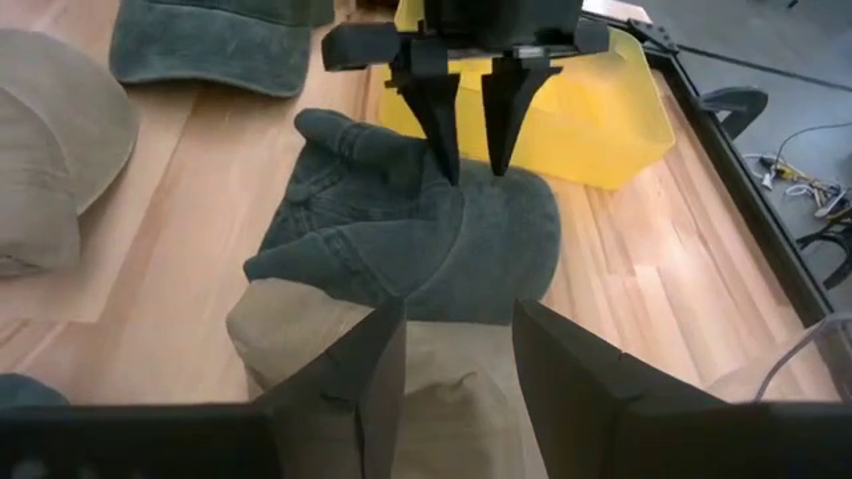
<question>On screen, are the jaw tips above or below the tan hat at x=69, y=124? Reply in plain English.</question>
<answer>In the photo, the jaw tips are below the tan hat at x=69, y=124.</answer>
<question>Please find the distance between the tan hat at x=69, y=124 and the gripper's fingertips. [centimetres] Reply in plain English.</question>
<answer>Straight-line range from the fingertips to the tan hat at x=69, y=124: 29.6 centimetres.</answer>
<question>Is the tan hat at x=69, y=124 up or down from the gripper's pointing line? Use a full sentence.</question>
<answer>To aim directly at the tan hat at x=69, y=124, the end effector must shift, in its own frame, up.</answer>
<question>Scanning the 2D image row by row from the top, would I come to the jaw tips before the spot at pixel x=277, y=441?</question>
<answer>Yes.</answer>
